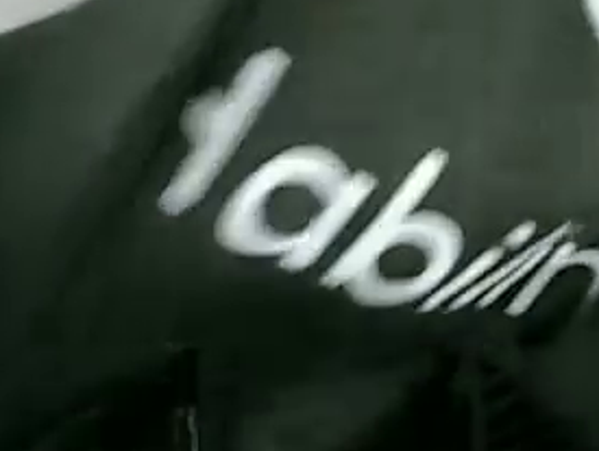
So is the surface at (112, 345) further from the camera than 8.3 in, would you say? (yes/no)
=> No.
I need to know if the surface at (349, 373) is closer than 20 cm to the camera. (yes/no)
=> Yes.
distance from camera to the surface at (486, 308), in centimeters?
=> 12.6 cm.
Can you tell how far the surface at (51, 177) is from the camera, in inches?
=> 4.4 in.
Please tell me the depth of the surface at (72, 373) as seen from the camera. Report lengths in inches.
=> 4.8 in.
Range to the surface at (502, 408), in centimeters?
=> 11.3 cm.
